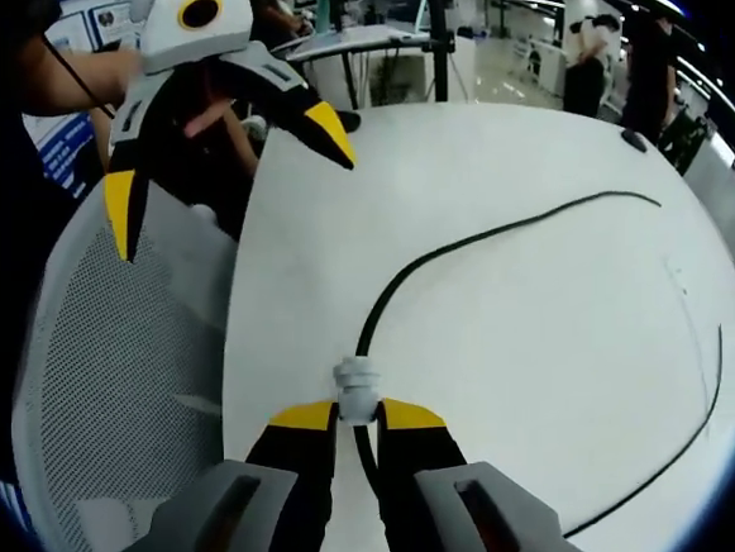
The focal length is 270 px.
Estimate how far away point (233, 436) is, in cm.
17.4
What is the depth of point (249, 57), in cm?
13.5
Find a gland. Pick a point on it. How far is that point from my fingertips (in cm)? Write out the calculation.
Where the fingertips would meet: pixel (354, 393), depth ≈ 12.5 cm
Gland: pixel (356, 390), depth ≈ 11.0 cm
Forward = object depth - fingertip depth = 11.0 - 12.5 = -1.5 cm
Right of the fingertips ≈ 0.0 cm
Down from the fingertips ≈ -0.9 cm
Straight-line distance = √(forward² + right² + down²) = √((-1.5)² + 0.0² + (-0.9)²) = 1.7 cm
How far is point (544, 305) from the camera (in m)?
0.195
